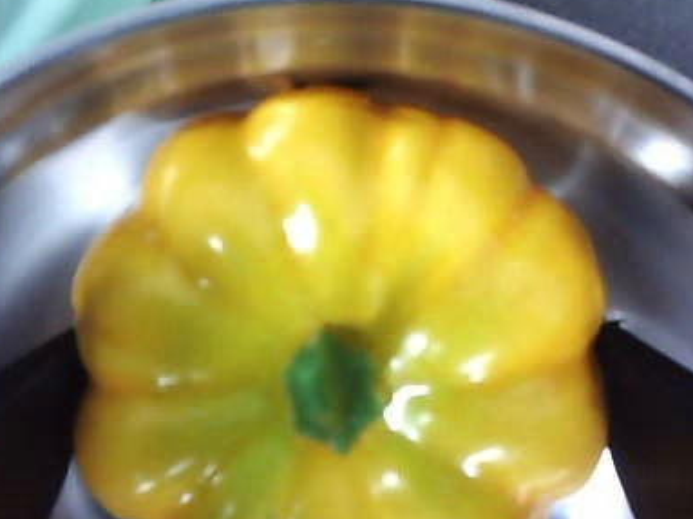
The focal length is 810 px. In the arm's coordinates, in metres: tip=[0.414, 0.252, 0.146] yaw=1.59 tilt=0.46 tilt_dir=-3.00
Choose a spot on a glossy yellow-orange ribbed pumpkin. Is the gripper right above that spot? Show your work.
Glossy yellow-orange ribbed pumpkin: pixel (342, 424)
Going straight down, the gripper lands at: (344, 354)
Gap right in the picture ≈ 0.002 m
Gap up in the picture ≈ -0.003 m
Picture right, in the arm's axes = (cos(yaw), sin(yaw)) = (cos(1.59), sin(1.59)) = (-0.019, 1.000)
Picture up, in the arm's axes = (-sin(yaw), cos(yaw)) = (-1.000, -0.019)
Move = gap right * picture right + gap up * picture up = 0.002 * (-0.019, 1.000) + (-0.003) * (-1.000, -0.019) = (0.003, 0.002) m
New position = tip + move = (0.414, 0.252) + (0.003, 0.002) = (0.417, 0.254) m
Distance to move = sqrt(0.003^2 + 0.002^2) = 0.004 m
Lined up (within 0.02 m)? 0.004 < 0.02, so yes
